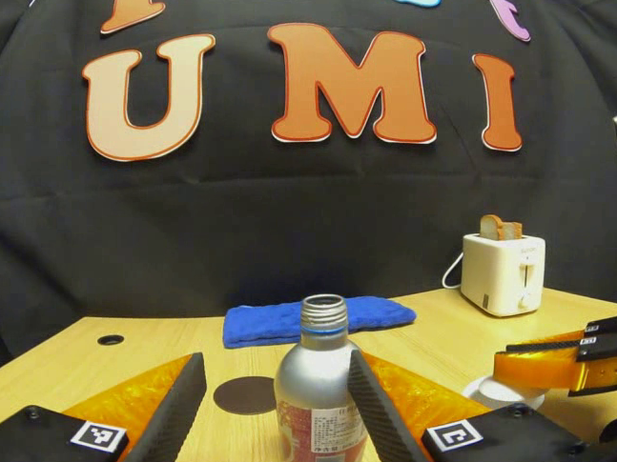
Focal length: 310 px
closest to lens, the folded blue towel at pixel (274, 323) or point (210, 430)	point (210, 430)
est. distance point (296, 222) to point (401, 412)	54.1 centimeters
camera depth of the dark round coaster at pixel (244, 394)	33.4 centimeters
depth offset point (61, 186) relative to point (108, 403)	41.4 centimeters
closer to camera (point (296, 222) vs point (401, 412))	point (401, 412)
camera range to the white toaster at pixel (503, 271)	50.7 centimeters
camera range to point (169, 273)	57.6 centimeters
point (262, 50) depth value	53.3 centimeters
